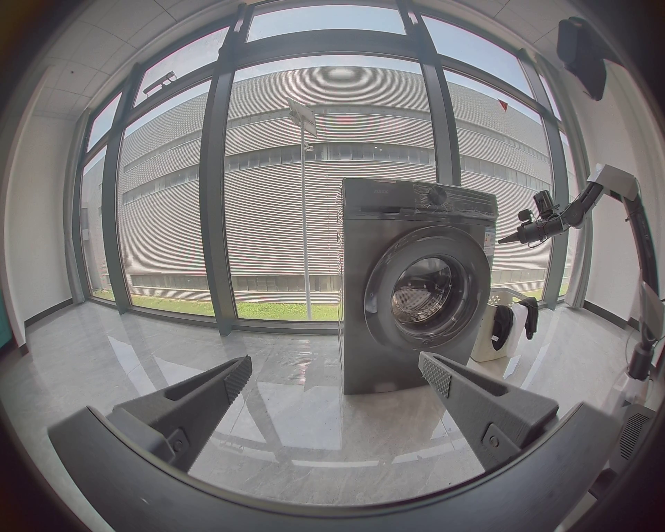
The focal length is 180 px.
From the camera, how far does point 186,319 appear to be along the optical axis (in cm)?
118.0

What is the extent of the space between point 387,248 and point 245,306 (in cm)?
110.4

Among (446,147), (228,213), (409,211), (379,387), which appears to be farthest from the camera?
(228,213)

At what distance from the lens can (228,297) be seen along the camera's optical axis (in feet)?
3.744

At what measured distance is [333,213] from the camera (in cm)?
106.2

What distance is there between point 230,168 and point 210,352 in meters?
1.193

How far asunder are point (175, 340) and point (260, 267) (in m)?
0.832

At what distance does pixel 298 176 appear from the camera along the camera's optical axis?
3.368 ft

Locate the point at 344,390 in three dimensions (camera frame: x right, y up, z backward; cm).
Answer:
(5.1, -50.8, -64.6)

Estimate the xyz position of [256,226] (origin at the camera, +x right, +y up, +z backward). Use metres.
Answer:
(-0.483, 0.255, -1.092)

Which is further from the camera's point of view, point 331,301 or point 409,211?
point 331,301

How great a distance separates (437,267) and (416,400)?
0.561m

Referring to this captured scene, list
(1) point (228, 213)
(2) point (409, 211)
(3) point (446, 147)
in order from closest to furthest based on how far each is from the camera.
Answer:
(2) point (409, 211)
(3) point (446, 147)
(1) point (228, 213)

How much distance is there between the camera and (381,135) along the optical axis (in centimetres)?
95.1

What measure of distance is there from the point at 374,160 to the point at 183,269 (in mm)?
1579

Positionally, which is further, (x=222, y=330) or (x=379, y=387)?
(x=222, y=330)

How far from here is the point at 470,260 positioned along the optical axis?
0.506 meters

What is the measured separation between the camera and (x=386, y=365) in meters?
0.618

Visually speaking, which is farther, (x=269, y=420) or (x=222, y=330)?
(x=222, y=330)

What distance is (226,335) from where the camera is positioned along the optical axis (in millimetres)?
1091

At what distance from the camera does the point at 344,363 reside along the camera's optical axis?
0.612 metres

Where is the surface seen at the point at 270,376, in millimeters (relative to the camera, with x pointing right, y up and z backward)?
(-300, -543, -772)

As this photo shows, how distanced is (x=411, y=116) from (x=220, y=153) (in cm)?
128.5
